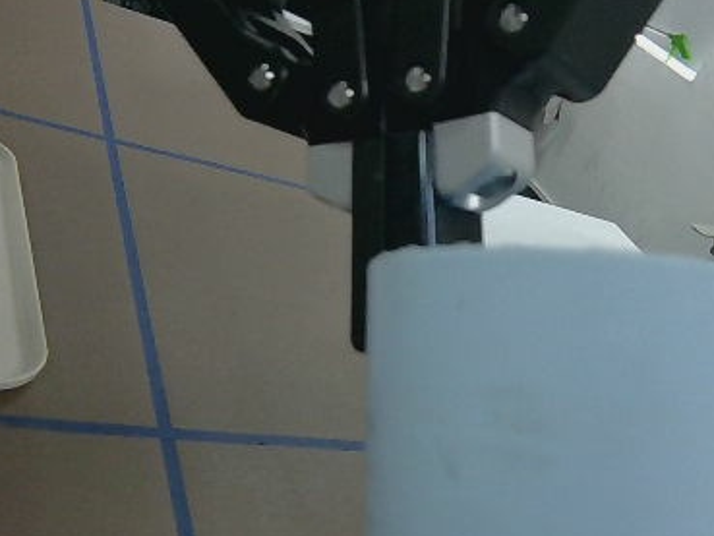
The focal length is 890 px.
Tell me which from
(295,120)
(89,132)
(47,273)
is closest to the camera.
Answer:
(295,120)

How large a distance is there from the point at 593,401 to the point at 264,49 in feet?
0.456

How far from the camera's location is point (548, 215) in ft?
5.284

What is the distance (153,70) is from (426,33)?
0.994 metres

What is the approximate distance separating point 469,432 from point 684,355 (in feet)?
0.090

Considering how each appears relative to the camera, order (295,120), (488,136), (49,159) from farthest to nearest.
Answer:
1. (49,159)
2. (295,120)
3. (488,136)

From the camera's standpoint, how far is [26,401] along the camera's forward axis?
23.35 inches

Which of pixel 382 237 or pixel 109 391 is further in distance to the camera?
pixel 109 391

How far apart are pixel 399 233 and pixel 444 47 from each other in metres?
0.038

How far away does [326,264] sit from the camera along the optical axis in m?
0.900

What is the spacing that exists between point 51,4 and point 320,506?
79.5cm

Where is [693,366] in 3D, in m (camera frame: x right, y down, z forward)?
(0.039, 0.011, 0.101)

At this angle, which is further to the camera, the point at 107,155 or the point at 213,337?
the point at 107,155

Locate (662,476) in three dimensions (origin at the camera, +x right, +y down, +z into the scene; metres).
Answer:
(0.035, 0.024, 0.101)

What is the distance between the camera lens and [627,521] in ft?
0.335

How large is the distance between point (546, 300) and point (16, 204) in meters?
0.706

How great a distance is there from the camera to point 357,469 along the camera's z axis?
67.2 cm

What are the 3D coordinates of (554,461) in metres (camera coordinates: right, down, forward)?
(0.023, 0.023, 0.104)

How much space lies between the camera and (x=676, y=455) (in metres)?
0.101

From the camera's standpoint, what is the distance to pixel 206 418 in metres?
0.648

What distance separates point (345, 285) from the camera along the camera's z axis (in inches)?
34.87

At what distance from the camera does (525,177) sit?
17.3cm

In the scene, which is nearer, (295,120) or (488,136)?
(488,136)
